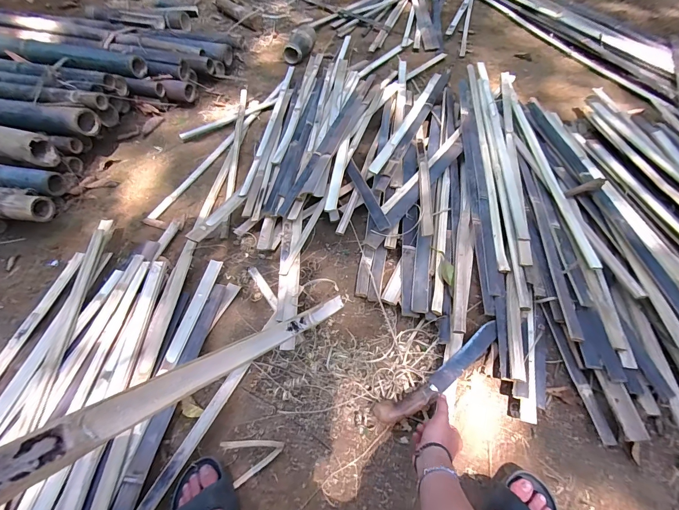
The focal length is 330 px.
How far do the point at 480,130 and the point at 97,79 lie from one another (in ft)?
4.350

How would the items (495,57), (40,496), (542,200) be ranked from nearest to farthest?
(40,496) → (542,200) → (495,57)

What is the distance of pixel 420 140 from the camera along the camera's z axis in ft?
3.682

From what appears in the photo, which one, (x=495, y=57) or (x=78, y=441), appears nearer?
(x=78, y=441)

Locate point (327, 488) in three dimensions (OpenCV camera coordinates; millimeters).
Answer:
(-23, 430, 612)

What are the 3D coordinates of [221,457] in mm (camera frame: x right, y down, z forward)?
(-228, 392, 644)

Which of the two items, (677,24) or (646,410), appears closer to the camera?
(646,410)

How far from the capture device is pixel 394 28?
1.730 meters

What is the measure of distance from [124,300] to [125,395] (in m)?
0.613

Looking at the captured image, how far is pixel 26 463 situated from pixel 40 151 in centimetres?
117.9

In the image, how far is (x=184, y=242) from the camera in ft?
3.231

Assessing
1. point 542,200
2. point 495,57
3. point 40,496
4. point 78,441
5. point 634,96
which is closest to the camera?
point 78,441

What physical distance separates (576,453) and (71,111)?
1.592m

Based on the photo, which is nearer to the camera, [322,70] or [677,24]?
[322,70]

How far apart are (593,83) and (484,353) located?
4.475 ft

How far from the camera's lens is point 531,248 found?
32.01 inches

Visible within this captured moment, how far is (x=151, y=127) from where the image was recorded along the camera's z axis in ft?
4.284

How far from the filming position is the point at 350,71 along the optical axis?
4.726 ft

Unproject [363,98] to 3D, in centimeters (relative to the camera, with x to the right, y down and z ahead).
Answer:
(9.4, -61.1, 129.8)

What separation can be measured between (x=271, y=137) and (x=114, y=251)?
0.610 m

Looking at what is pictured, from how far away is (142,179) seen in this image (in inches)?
45.81

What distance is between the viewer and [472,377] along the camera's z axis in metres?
0.702

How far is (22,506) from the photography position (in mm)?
594
